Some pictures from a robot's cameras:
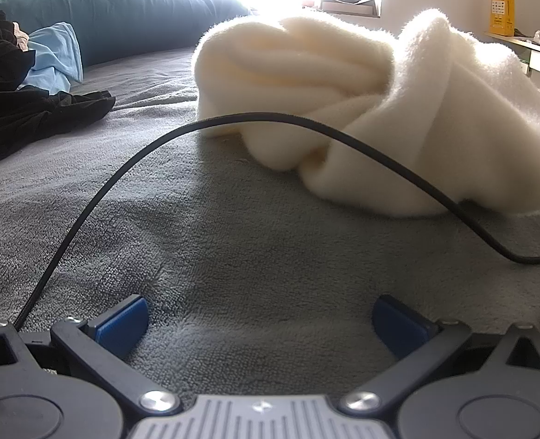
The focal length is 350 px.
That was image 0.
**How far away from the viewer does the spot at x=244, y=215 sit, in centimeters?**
~19.9 centimetres

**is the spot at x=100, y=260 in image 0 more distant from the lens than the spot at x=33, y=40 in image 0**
no

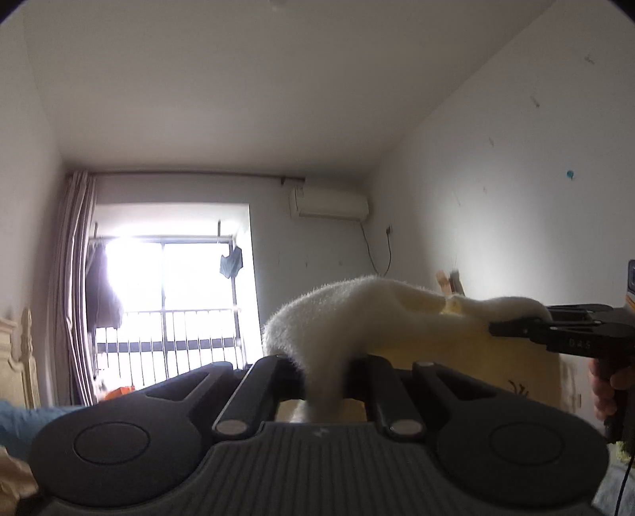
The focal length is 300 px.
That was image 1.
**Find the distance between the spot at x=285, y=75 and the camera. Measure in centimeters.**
~161.4 centimetres

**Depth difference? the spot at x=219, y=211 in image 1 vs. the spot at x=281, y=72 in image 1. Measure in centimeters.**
~101.7 centimetres

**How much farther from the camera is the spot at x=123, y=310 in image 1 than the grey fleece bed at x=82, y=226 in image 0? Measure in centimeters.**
211.0 centimetres

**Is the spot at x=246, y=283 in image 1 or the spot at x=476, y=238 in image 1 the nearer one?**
the spot at x=476, y=238 in image 1

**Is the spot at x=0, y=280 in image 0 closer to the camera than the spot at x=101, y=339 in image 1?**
yes

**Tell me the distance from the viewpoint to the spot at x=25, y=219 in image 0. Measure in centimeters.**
~19.4 centimetres

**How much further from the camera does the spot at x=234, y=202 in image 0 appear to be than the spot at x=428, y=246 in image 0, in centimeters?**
~3.0 centimetres

